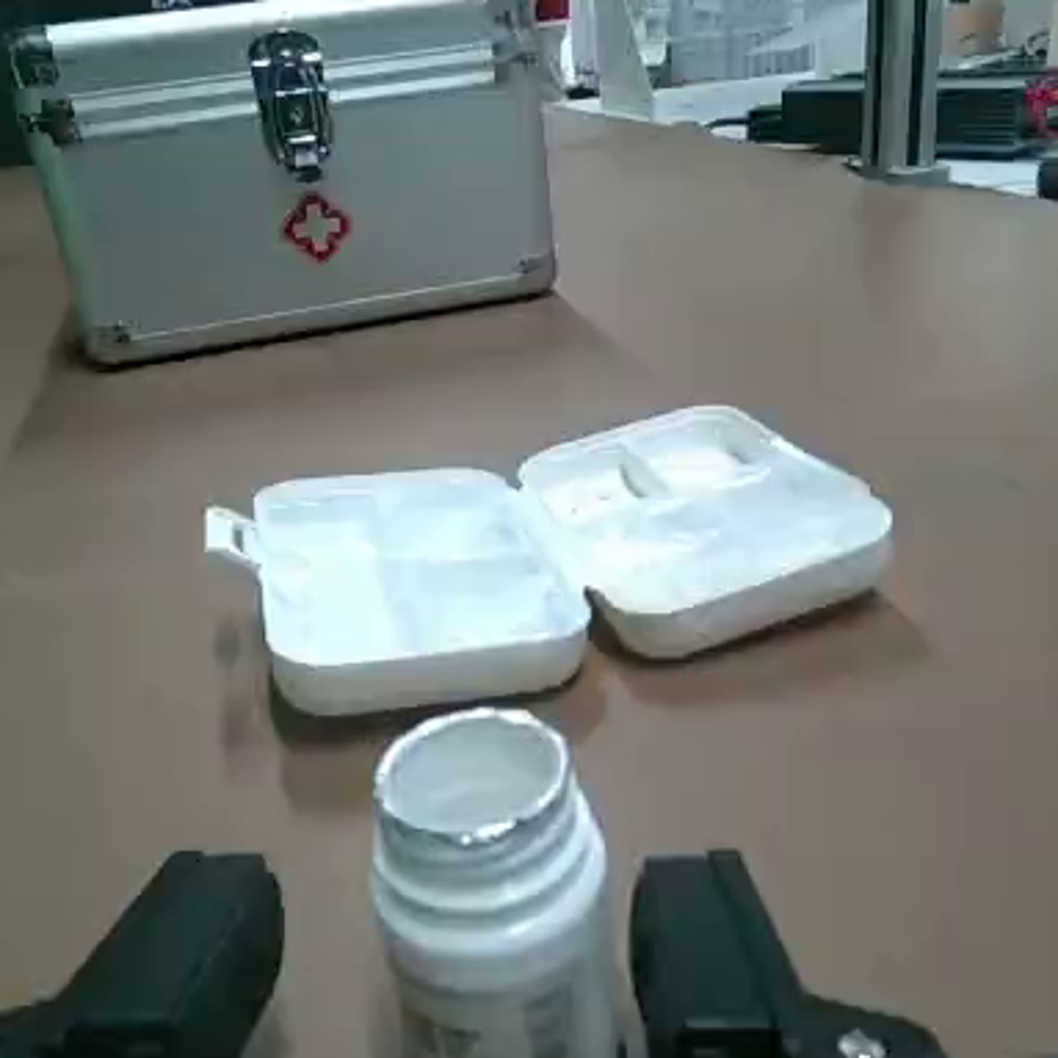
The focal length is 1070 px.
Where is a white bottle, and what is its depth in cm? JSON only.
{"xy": [490, 885], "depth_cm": 13.4}
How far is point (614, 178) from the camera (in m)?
0.927
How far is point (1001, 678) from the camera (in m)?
0.238
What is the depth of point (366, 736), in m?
0.242
